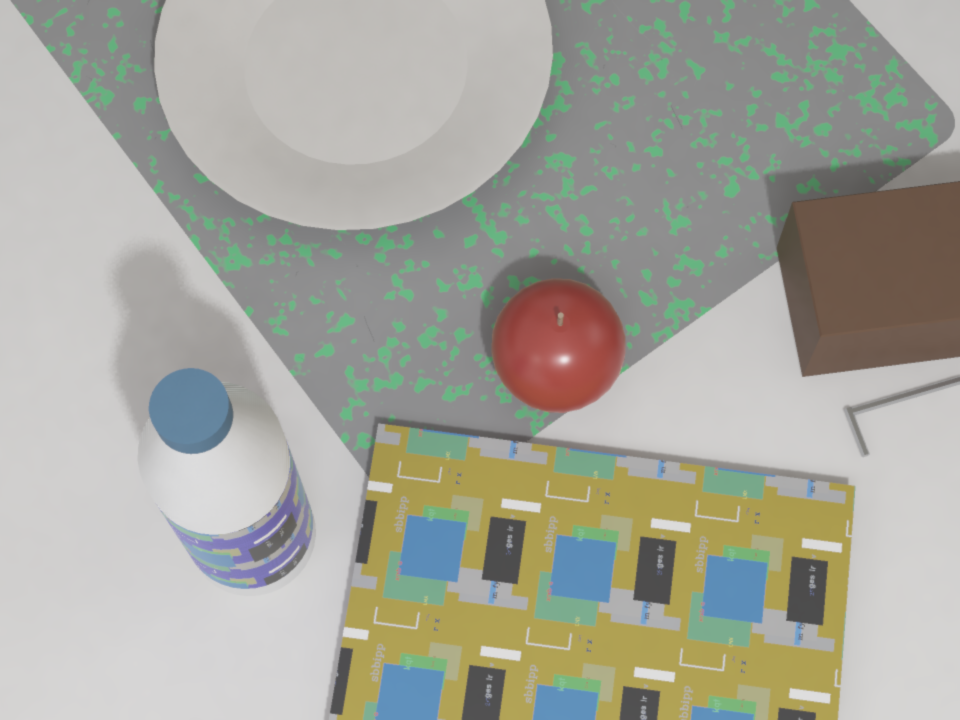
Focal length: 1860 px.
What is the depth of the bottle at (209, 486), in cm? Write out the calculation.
Physical size: about 5.7 cm
Edges: (158, 507), (291, 454)
Size in pixels = sqrt((291 - 158)^2 + (507 - 454)^2) = 143 px
Depth = focal length * physical size / size in pixels = 1860 * 5.7 / 143 = 74.1 cm
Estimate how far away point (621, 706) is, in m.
0.832
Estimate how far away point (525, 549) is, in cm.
85.7
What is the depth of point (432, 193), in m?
0.914
